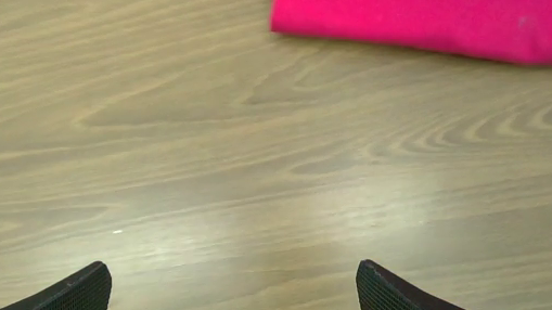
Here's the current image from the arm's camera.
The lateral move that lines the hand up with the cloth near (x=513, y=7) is 179 mm right.
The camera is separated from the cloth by 272 mm.
